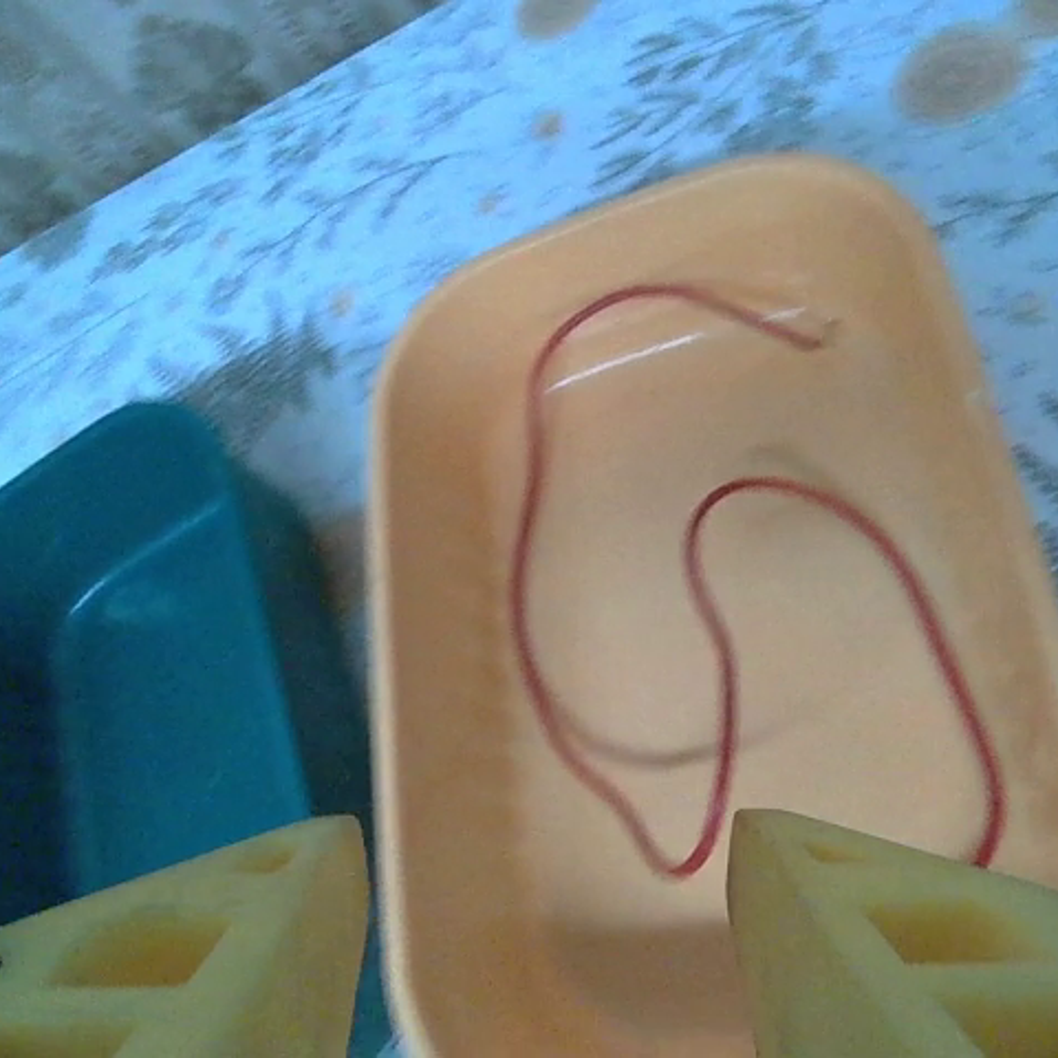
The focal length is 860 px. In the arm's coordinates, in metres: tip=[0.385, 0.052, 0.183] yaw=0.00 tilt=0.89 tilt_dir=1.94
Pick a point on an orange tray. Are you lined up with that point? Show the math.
Orange tray: pixel (422, 662)
Where the gripper would land if it went straight down: (789, 859)
Gap right in the image ≈ -0.090 m
Gap up in the image ≈ 0.054 m
Image right, in the arm's axes = (cos(yaw), sin(yaw)) = (cos(0.00), sin(0.00)) = (1.000, 0.000)
Image up, in the arm's axes = (-sin(yaw), cos(yaw)) = (0.000, 1.000)
Move = gap right × image right + gap up × image up = -0.090 × (1.000, 0.000) + 0.054 × (0.000, 1.000) = (-0.090, 0.054) m
New position = tip + move = (0.385, 0.052) + (-0.090, 0.054) = (0.295, 0.106) m
Length of the move = √((-0.090)² + 0.054²) = 0.105 m
Lined up (within 0.02 m)? 0.105 ≥ 0.02, so no
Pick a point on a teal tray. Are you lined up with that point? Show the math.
Teal tray: pixel (91, 662)
Where the gripper would land if it went straight down: (789, 859)
Gap right in the image ≈ -0.283 m
Gap up in the image ≈ 0.083 m
Image right, in the arm's axes = (cos(yaw), sin(yaw)) = (cos(0.00), sin(0.00)) = (1.000, 0.000)
Image up, in the arm's axes = (-sin(yaw), cos(yaw)) = (0.000, 1.000)
Move = gap right × image right + gap up × image up = -0.283 × (1.000, 0.000) + 0.083 × (0.000, 1.000) = (-0.283, 0.083) m
New position = tip + move = (0.385, 0.052) + (-0.283, 0.083) = (0.102, 0.135) m
Length of the move = √((-0.283)² + 0.083²) = 0.295 m
Lined up (within 0.02 m)? 0.295 ≥ 0.02, so no
